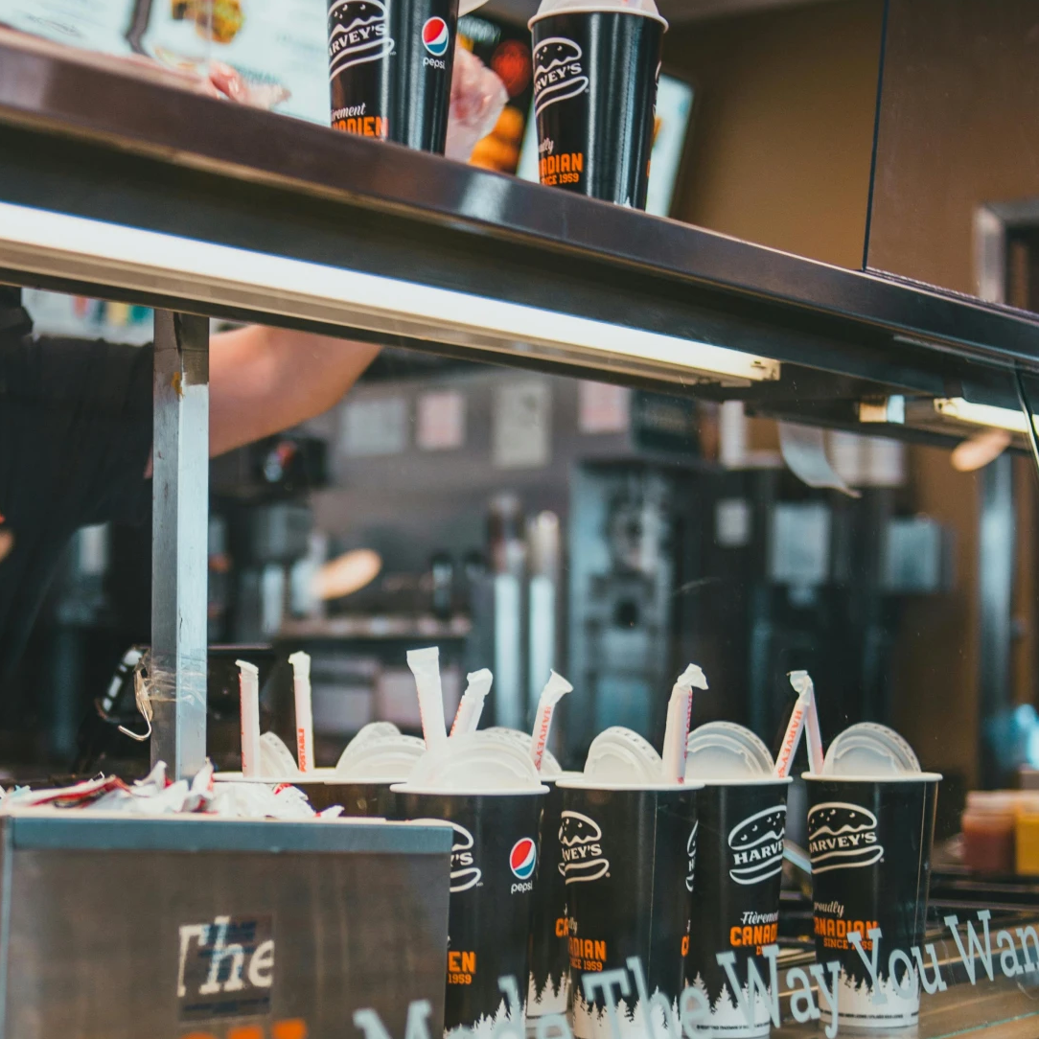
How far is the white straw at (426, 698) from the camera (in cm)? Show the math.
Endpoints: (421, 648), (433, 750)
Real span ≈ 6.8 cm
Span in the image = sqrt((433 - 421)^2 + (750 - 648)^2) = 103 px
Focal length ≈ 1900 px
Distance from the camera = focal length * real span / span in the image = 1900 * 6.8 / 103 = 125.4 cm
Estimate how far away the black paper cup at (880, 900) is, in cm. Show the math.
Endpoints: (875, 778), (881, 1027)
Real span ≈ 19.1 cm
Span in the image = sqrt((881 - 875)^2 + (1027 - 778)^2) = 249 px
Distance from the camera = focal length * real span / span in the image = 1900 * 19.1 / 249 = 145.7 cm
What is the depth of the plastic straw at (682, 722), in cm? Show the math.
Endpoints: (697, 664), (667, 783)
Real span ≈ 8.6 cm
Span in the image = sqrt((697 - 667)^2 + (783 - 664)^2) = 123 px
Distance from the camera = focal length * real span / span in the image = 1900 * 8.6 / 123 = 132.8 cm
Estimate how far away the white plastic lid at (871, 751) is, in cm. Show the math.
Endpoints: (821, 770), (922, 770)
Real span ≈ 7.9 cm
Span in the image = 922 - 821 = 101 px
Distance from the camera = focal length * real span / span in the image = 1900 * 7.9 / 101 = 148.6 cm
